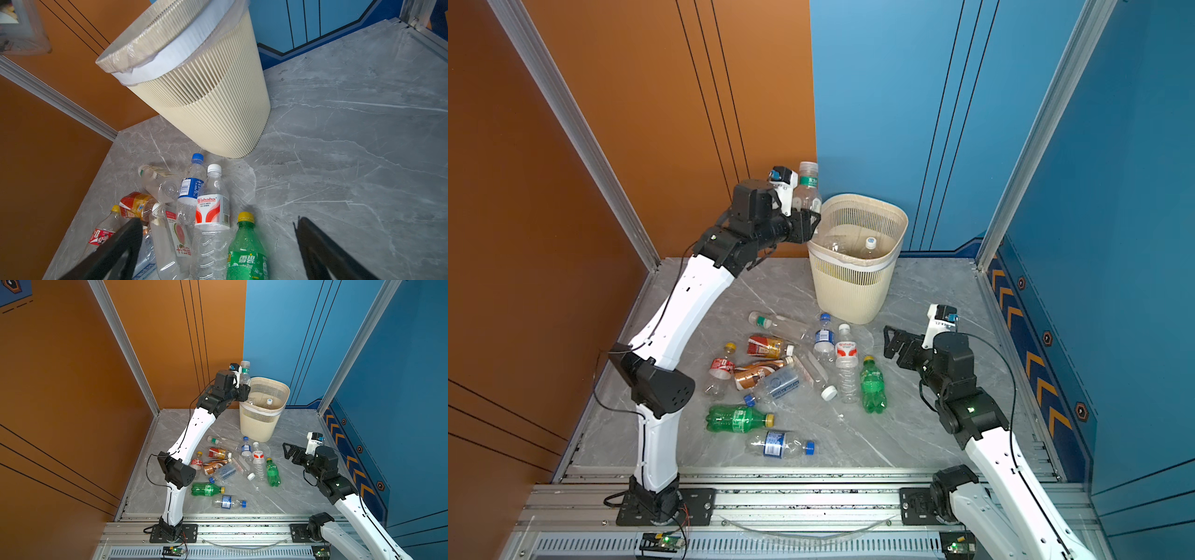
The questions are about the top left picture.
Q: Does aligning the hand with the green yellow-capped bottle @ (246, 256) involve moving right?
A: Yes.
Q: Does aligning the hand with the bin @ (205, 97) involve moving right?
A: No.
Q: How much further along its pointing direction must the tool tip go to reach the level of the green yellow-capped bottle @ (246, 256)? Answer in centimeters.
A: 7 cm.
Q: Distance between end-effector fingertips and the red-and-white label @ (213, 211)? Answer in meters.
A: 0.21 m.
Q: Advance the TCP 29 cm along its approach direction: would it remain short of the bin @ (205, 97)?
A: No.
